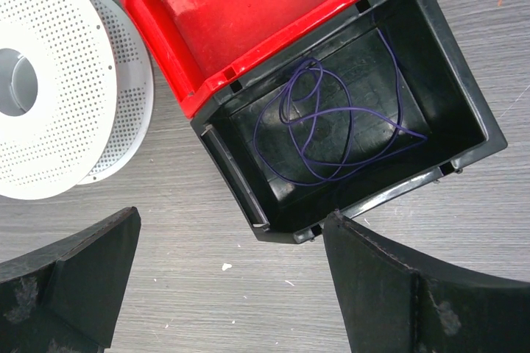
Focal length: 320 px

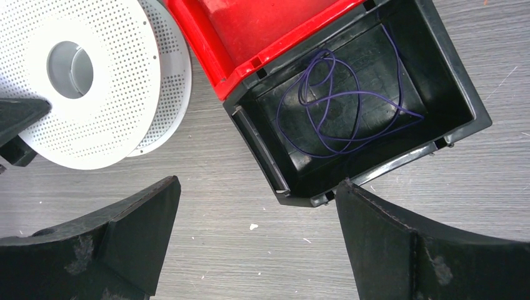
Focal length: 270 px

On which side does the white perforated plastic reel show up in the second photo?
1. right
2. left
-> 2. left
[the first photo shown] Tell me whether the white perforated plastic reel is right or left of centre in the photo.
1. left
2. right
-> 1. left
